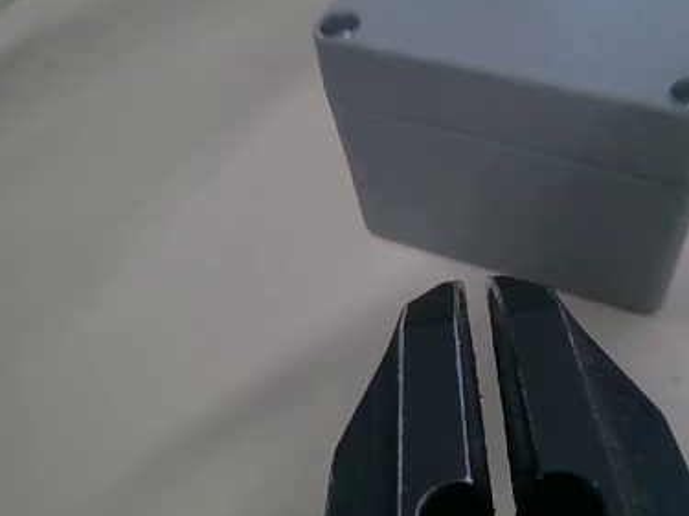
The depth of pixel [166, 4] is 23.2 cm.
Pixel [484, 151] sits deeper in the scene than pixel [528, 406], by 5.3 cm.
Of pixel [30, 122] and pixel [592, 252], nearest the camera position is pixel [592, 252].
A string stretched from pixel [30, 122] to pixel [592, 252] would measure 15.8 cm.
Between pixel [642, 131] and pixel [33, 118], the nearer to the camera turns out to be pixel [642, 131].
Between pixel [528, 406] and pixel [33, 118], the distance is 18.2 cm.
